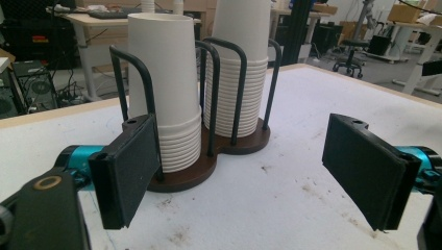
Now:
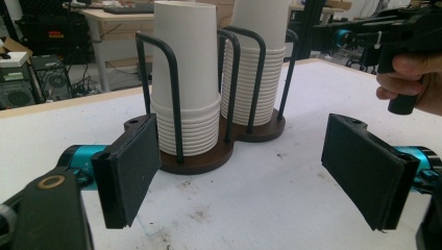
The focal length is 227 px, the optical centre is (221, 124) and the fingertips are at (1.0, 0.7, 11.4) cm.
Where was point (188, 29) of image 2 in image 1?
[163, 44]
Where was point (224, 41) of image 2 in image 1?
[205, 52]
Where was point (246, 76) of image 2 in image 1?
[228, 88]
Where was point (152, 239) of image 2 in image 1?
out of view
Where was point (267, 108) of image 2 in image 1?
[250, 120]
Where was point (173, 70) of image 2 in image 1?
[148, 87]
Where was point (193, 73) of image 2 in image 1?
[170, 89]
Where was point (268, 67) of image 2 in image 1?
[250, 78]
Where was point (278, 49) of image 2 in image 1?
[261, 60]
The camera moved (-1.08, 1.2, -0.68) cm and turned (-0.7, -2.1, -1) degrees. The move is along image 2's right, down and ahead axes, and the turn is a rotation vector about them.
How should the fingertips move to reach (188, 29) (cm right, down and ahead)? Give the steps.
In image 1: (163, 44)
Lens distortion: small
With the camera's turn undone = (163, 44) rotated by (0.7, 2.1, 1) degrees = (173, 41)
Disparity in x = 173 - 188 = -15 px
Pixels from centre = 173 - 221 = -48 px
Depth = (focal length × move right - pixels from centre × move ahead) / disparity = (227 × (-1.08) - (-48) × (-0.68)) / (-15) = (-245.16 - 32.64) / (-15) = -277.8 / (-15) = 18.5 cm
Right of the camera = (x - centre x) × depth / focal length = (188 - 221) × 18.5 / 227 = -2.7 cm
Down from the camera = (y - centre y) × depth / focal length = (29 - 124) × 18.5 / 227 = -7.7 cm
Offset = (right, down, depth) - fingertips = (-2.7, -7.7, 18.5) - (1.0, 0.7, 11.4) = (-3.7, -8.4, 7.1) cm
Between the fingers? no
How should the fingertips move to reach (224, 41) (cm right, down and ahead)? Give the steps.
In image 1: (205, 52)
Lens distortion: small
With the camera's turn undone = (205, 52) rotated by (0.7, 2.1, 1) degrees = (215, 49)
Disparity in x = 215 - 224 = -9 px, too small to triangulate
Depth ≈ 27.7 cm
Right of the camera ≈ 0.4 cm
Down from the camera ≈ -10.3 cm
Offset = (right, down, depth) - fingertips = (0.4, -10.3, 27.7) - (1.0, 0.7, 11.4) = (-0.6, -11.0, 16.3) cm
Between the fingers? no
